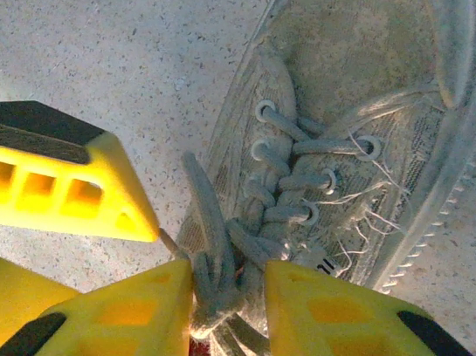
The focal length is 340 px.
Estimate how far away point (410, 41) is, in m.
0.111
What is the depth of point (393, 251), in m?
0.112
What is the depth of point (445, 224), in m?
0.139
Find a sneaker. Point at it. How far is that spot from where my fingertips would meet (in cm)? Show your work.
Where the fingertips would meet: at (228, 277), depth ≈ 9.3 cm
Sneaker: at (347, 131), depth ≈ 11.6 cm
Ahead = object depth − fingertip depth = 11.6 − 9.3 = 2.3 cm
Right of the fingertips ≈ 4.1 cm
Down from the fingertips ≈ -4.1 cm
Straight-line distance = √(ahead² + right² + down²) = √(2.3² + 4.1² + (-4.1)²) = 6.2 cm
